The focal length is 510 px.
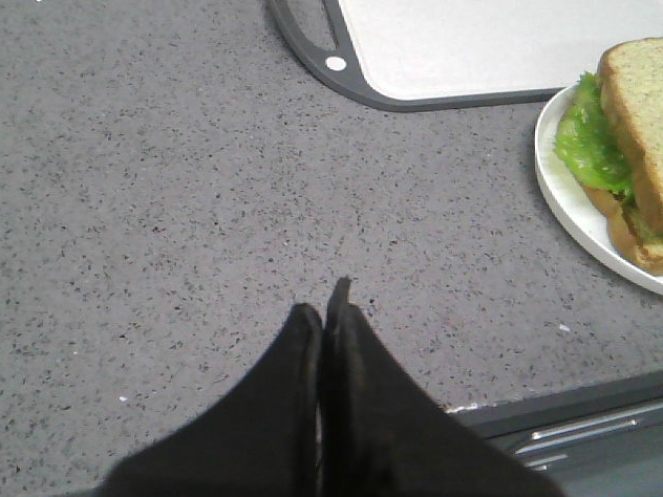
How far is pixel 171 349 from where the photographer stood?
0.843 feet

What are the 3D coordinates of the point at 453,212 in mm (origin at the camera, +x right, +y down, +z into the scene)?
(76, -23, 319)

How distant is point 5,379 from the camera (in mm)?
243

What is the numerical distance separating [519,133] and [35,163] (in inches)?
12.49

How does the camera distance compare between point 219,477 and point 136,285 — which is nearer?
point 219,477

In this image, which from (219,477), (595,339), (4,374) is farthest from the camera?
(595,339)

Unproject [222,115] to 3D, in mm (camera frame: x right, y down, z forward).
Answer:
(-74, -90, 346)

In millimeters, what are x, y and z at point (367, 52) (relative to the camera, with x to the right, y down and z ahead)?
(27, -148, 385)

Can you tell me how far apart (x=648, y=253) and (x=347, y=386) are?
0.860 feet

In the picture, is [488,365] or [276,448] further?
[488,365]

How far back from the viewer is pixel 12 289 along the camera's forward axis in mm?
267

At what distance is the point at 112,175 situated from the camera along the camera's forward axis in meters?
0.31

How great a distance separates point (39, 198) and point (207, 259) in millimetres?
106

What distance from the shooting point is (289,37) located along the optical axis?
1.245 ft

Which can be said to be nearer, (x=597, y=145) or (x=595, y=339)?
(x=595, y=339)

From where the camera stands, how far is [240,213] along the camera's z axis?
0.30 m

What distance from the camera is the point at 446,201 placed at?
0.32 m

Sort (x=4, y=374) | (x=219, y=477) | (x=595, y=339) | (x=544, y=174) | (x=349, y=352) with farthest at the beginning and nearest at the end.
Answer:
(x=544, y=174)
(x=595, y=339)
(x=4, y=374)
(x=349, y=352)
(x=219, y=477)

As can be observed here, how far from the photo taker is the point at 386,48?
389 mm

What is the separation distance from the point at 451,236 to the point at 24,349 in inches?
9.18

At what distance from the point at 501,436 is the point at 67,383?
205 millimetres

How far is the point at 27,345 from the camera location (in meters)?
0.25

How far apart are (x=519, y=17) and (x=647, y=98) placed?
0.17m
